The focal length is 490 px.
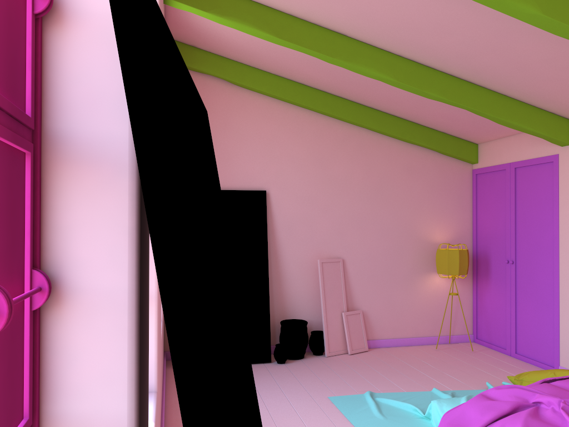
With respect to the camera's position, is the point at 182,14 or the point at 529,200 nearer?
the point at 182,14

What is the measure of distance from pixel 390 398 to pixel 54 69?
15.5 ft

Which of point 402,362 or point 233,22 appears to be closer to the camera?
point 233,22

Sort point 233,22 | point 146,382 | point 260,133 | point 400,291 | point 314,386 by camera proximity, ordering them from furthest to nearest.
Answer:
point 400,291 > point 260,133 > point 314,386 > point 233,22 > point 146,382

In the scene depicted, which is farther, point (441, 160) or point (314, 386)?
point (441, 160)

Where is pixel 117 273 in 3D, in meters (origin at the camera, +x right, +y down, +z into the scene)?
(-0.36, 0.12, 1.07)

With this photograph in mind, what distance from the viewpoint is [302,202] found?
678cm

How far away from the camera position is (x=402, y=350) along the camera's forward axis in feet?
22.5

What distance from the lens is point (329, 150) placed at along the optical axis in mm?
6874

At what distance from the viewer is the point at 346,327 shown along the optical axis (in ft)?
21.9

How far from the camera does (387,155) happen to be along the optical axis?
7.07m

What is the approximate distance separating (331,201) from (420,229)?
142cm

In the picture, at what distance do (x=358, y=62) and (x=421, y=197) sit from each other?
283 centimetres

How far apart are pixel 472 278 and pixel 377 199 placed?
6.28ft

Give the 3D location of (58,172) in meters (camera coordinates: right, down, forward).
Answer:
(-0.48, -0.10, 1.05)

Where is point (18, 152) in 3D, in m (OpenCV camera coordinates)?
(-0.50, -0.13, 0.93)

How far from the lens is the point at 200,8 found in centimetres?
463

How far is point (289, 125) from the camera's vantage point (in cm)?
675

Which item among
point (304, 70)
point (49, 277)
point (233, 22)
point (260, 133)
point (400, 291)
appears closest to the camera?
point (49, 277)

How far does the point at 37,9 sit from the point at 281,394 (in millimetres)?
4668

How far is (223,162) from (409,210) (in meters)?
2.77

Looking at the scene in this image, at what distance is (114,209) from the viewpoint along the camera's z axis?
3.52ft

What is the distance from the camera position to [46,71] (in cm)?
104
